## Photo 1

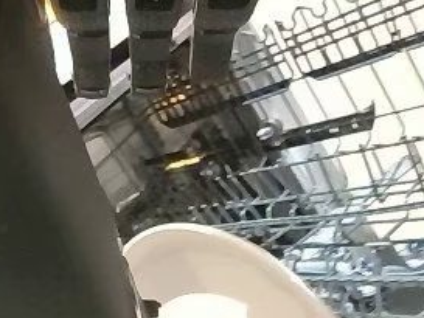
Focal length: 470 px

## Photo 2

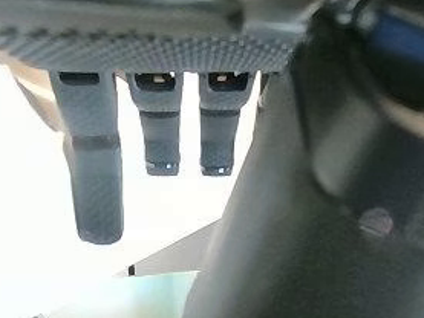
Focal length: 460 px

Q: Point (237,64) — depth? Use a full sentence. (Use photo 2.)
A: Measured from the camera, point (237,64) is 8 centimeters away.
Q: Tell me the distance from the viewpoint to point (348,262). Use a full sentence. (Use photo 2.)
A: Judging by eye, point (348,262) is 6 centimeters from the camera.
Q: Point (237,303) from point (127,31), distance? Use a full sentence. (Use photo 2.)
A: The distance of point (237,303) from point (127,31) is about 4 centimeters.
